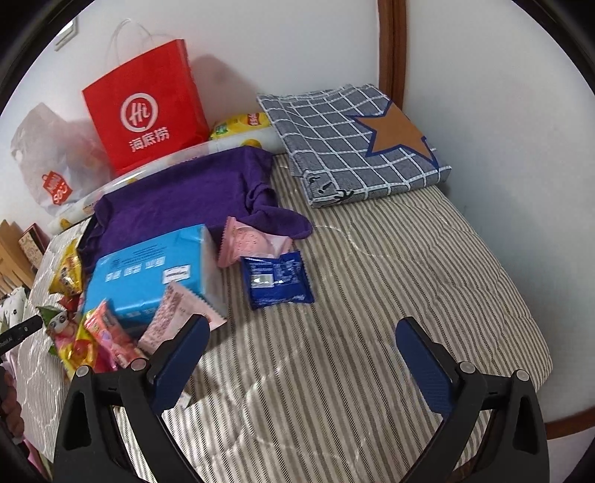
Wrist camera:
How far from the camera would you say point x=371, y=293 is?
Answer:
21.9 centimeters.
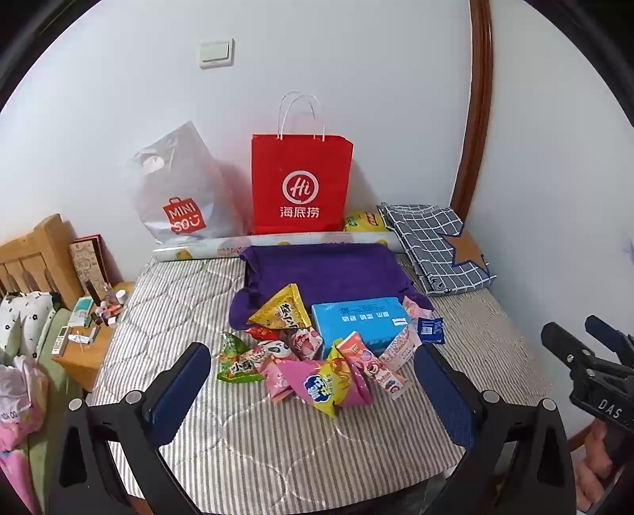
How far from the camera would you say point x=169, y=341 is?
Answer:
36.1 centimeters.
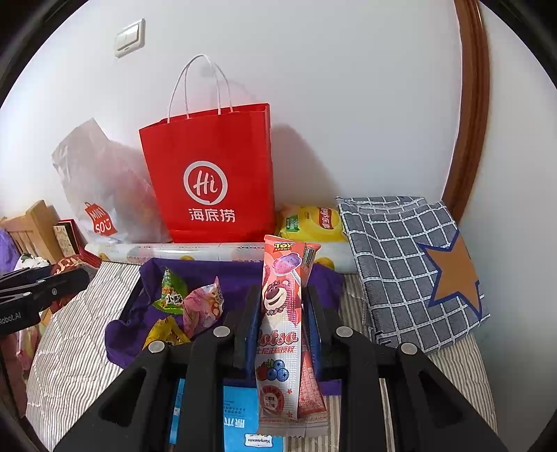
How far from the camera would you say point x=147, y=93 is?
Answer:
32.2 centimeters.
